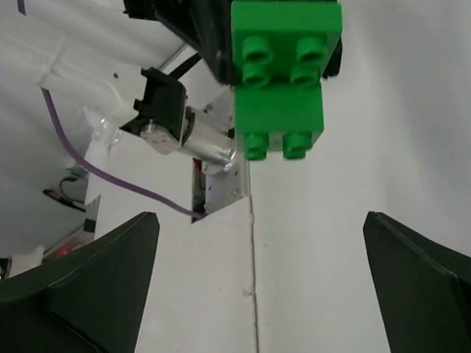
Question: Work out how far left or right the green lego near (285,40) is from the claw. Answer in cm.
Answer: Right: 0.8cm.

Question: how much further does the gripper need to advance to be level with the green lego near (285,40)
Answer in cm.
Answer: 2.0cm.

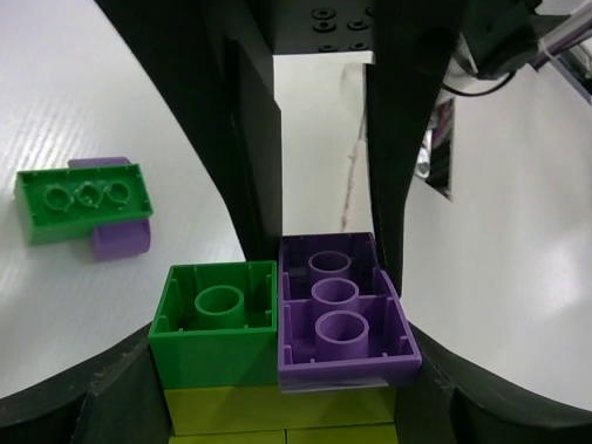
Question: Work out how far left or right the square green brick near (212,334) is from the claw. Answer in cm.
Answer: Left: 1.6cm.

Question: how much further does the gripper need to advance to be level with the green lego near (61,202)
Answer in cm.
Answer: 10.3cm.

